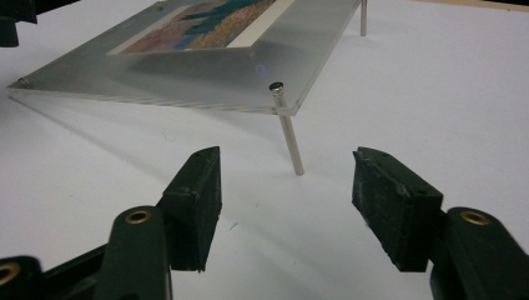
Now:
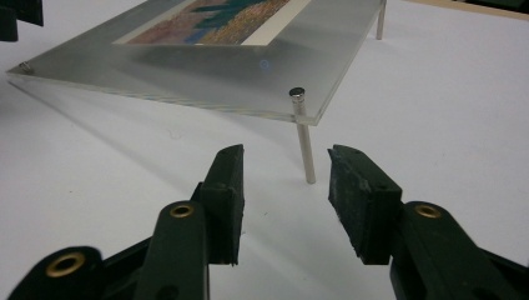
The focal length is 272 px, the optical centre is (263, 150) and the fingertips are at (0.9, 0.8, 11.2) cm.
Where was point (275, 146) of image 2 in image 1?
[263, 142]
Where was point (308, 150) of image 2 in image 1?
[293, 142]
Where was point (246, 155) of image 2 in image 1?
[230, 154]
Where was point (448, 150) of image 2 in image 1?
[431, 137]
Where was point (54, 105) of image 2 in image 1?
[52, 116]
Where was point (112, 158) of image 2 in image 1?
[109, 162]
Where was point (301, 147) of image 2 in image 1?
[286, 139]
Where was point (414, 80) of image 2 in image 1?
[398, 73]
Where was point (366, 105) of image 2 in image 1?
[350, 99]
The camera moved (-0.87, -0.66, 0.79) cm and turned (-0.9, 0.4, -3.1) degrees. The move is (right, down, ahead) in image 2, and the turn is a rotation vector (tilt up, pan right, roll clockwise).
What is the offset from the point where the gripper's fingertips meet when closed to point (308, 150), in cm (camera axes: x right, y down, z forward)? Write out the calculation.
Same point in image 1: (293, 142)
Lens distortion: small
Without the rotation = (293, 142) rotated by (0.9, -0.4, 3.1) degrees = (292, 139)
Shift in x = 292 - 308 = -16 px
Pixels from centre = 292 - 263 = 29 px
Depth = (focal length * move right - pixels from centre * move ahead) / shift = (272 * (-0.87) - 29 * 0.79) / (-16) = (-236.64 - 22.91) / (-16) = -259.55 / (-16) = 16.2 cm
Right of the camera = (x - centre x) * depth / focal length = (308 - 263) * 16.2 / 272 = 2.7 cm
Down from the camera = (y - centre y) * depth / focal length = (150 - 150) * 16.2 / 272 = 0.0 cm
From the fingertips = (right, down, depth) - fingertips = (2.7, 0.0, 16.2) - (0.9, 0.8, 11.2) = (1.8, -0.8, 5.0) cm
Between the fingers? no
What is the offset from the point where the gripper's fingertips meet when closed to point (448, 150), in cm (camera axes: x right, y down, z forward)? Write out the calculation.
Same point in image 1: (431, 137)
Lens distortion: small
Without the rotation = (431, 137) rotated by (0.9, -0.4, 3.1) degrees = (429, 142)
Shift in x = 429 - 448 = -19 px
Pixels from centre = 429 - 263 = 166 px
Depth = (focal length * move right - pixels from centre * move ahead) / shift = (272 * (-0.87) - 166 * 0.79) / (-19) = (-236.64 - 131.14) / (-19) = -367.78 / (-19) = 19.4 cm
Right of the camera ~ 13.4 cm
Down from the camera ~ 0.0 cm
From the fingertips = (right, down, depth) - fingertips = (13.4, 0.0, 19.4) - (0.9, 0.8, 11.2) = (12.5, -0.8, 8.2) cm
Between the fingers? no
